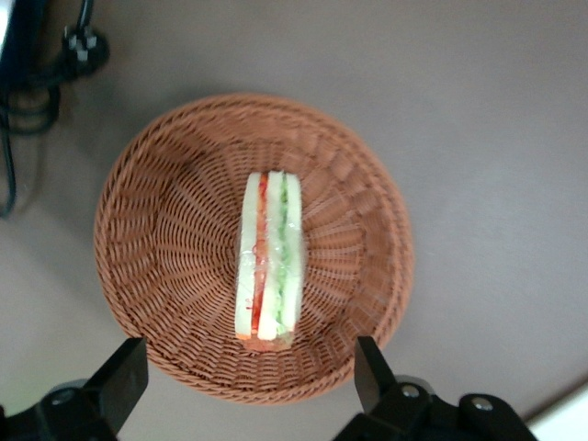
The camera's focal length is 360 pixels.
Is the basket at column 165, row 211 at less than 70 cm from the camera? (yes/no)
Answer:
Yes.
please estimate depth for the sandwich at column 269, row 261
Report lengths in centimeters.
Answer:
28.6 cm.
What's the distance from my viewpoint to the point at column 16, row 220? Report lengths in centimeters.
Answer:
40.0 cm.
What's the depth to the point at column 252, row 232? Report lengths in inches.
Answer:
11.7 in.
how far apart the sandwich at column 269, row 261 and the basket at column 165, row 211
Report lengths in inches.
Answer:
5.8 in.
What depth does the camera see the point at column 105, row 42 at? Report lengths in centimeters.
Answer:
33.7 cm.
